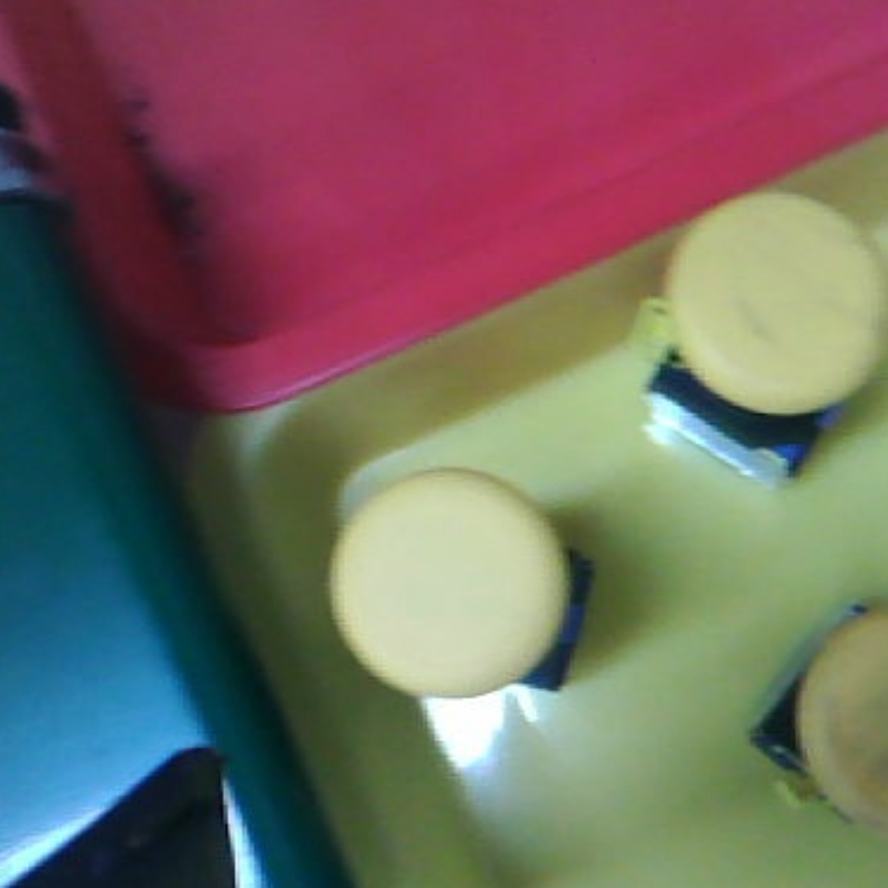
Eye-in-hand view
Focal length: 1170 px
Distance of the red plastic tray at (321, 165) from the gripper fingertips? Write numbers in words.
twenty-two centimetres
